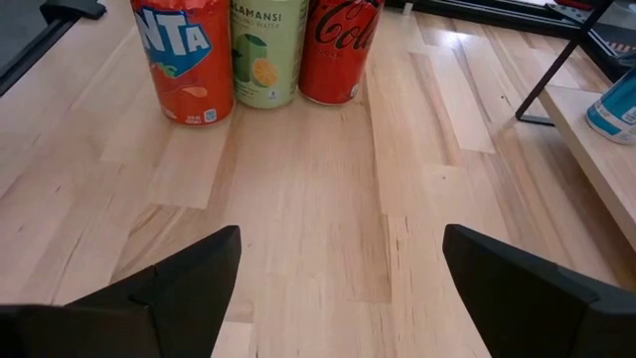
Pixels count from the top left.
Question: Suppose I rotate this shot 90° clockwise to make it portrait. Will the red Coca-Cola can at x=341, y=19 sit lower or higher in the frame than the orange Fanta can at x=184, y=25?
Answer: lower

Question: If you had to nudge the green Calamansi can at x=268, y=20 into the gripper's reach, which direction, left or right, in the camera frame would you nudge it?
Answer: right

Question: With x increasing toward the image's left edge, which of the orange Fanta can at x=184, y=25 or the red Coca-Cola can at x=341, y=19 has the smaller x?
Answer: the red Coca-Cola can

